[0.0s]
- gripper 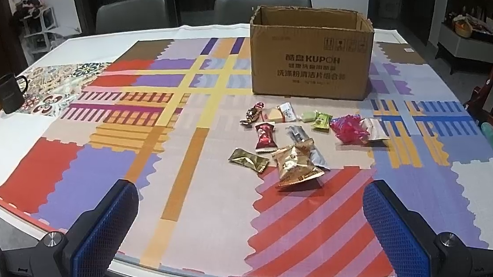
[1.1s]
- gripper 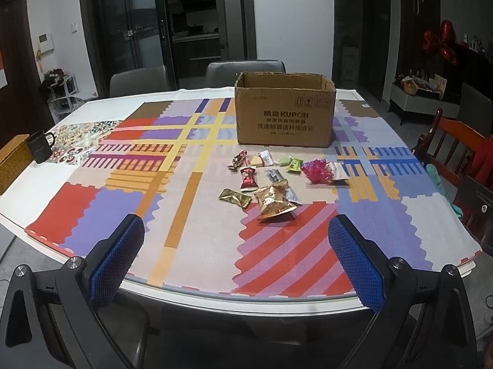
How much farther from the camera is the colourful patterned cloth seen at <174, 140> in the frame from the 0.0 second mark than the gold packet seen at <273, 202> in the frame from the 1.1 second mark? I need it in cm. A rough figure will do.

11cm.

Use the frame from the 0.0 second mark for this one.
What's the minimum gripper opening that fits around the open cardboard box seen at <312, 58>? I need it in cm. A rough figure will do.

23cm.

